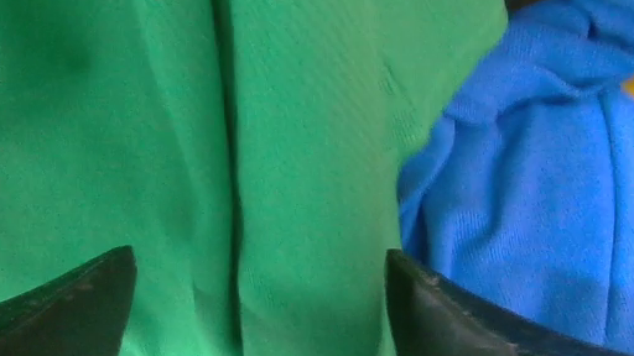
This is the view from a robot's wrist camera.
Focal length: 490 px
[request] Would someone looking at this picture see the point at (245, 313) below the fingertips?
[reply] yes
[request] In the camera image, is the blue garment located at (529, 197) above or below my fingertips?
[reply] above
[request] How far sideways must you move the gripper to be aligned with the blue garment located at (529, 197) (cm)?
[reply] 11.1 to the right
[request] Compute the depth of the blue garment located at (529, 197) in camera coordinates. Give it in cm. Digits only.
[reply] 20.0
